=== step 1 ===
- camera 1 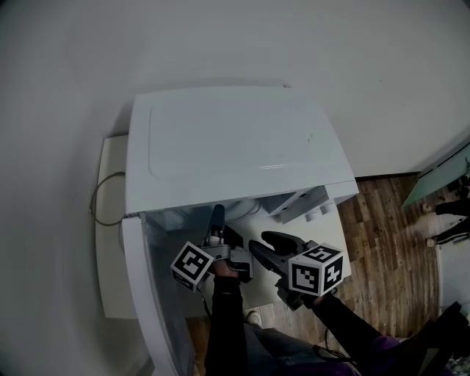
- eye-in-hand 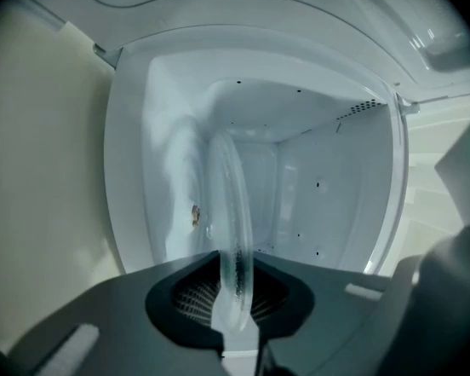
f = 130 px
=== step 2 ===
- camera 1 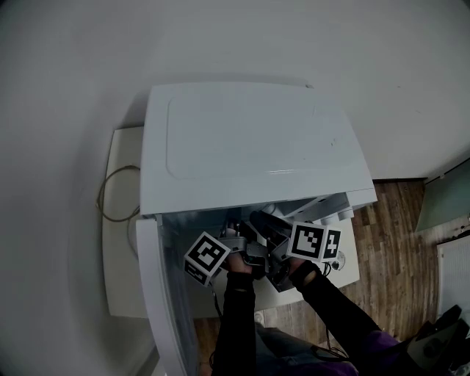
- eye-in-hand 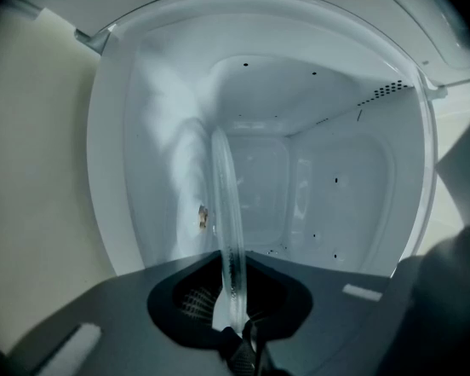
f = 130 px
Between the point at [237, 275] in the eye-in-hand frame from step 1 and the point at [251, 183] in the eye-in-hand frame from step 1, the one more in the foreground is the point at [237, 275] in the eye-in-hand frame from step 1.
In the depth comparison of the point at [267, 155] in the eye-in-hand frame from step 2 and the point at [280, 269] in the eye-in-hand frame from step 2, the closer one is the point at [280, 269] in the eye-in-hand frame from step 2.
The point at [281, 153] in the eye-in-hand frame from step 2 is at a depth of 0.288 m.
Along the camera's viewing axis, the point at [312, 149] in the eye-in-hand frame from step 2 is 0.225 m out.
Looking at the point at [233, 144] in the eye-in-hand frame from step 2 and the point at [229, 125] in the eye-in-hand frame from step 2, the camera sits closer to the point at [229, 125] in the eye-in-hand frame from step 2.
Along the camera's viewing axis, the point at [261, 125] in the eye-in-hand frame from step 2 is 0.242 m out.
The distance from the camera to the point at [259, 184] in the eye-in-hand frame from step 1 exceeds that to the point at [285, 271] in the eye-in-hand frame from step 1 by 0.257 m.
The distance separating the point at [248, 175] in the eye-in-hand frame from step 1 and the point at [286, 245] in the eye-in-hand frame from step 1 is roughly 0.195 m.
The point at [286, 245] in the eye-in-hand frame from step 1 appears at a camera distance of 0.288 m.
